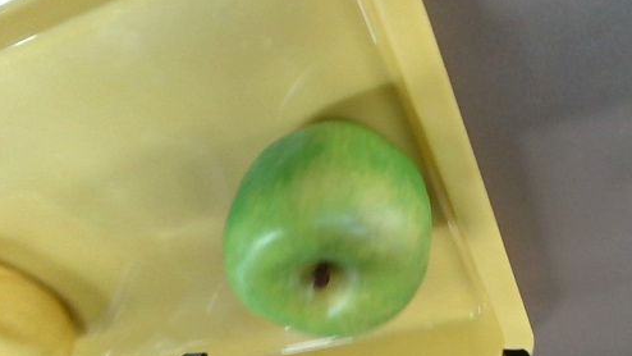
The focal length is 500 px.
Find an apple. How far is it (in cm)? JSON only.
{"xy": [329, 227], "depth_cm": 16.7}
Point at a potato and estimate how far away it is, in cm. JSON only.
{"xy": [17, 319], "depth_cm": 27.3}
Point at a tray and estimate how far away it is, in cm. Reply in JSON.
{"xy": [170, 126], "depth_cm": 22.3}
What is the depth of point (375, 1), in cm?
15.4
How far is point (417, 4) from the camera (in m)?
0.153
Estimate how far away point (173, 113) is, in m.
0.219
